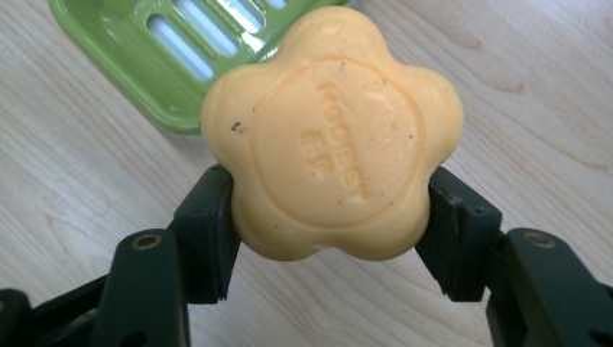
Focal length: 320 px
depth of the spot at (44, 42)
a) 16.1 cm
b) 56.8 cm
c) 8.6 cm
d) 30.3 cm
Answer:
a) 16.1 cm
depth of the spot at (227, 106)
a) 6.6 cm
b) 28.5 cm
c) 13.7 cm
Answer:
a) 6.6 cm
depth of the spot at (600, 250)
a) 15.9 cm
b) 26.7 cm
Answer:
a) 15.9 cm
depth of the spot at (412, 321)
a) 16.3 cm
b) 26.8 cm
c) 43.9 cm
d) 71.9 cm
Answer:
a) 16.3 cm
